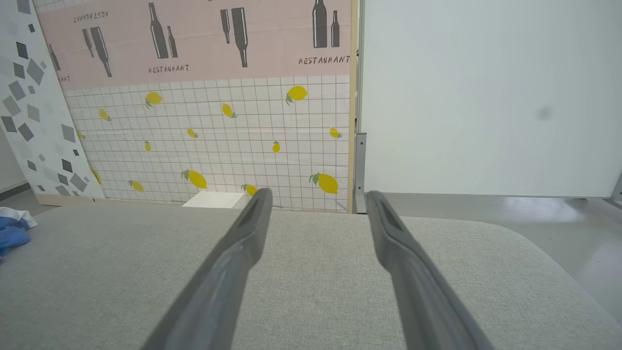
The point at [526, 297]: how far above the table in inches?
~0.0 inches.
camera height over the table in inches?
~9.7 inches.
